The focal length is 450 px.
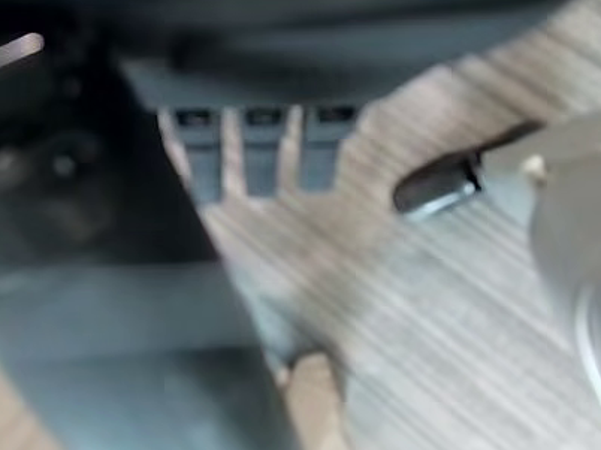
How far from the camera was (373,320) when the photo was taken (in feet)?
2.149

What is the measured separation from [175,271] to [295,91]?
0.036 meters

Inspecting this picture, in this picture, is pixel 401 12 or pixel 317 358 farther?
pixel 317 358

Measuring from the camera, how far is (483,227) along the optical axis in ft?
1.858

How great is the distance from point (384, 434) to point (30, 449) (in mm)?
487

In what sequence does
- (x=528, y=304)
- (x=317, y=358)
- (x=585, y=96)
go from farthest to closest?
(x=317, y=358) > (x=528, y=304) > (x=585, y=96)

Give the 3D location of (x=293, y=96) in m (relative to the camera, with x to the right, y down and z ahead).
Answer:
(-0.001, -0.022, 0.077)

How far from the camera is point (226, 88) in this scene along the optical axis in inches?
2.97

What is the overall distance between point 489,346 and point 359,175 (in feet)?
0.897

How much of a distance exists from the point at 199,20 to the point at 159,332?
0.142ft

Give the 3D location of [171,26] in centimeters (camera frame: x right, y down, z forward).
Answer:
(-1.8, -2.7, 5.9)

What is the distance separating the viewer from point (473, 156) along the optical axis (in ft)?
1.735

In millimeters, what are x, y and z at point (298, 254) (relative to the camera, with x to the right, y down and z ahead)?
(-6, 44, 664)

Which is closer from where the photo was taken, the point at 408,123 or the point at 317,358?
the point at 408,123

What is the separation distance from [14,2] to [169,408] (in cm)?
5.9

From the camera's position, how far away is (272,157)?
0.423 feet

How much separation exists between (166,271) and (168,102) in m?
0.036

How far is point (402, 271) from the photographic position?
61.7cm

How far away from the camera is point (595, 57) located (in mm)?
475

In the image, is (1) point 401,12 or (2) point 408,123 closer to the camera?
(1) point 401,12

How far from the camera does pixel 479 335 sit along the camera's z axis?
60.9 centimetres

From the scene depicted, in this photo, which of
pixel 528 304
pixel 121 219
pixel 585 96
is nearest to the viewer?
pixel 121 219

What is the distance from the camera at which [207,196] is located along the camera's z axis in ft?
0.444
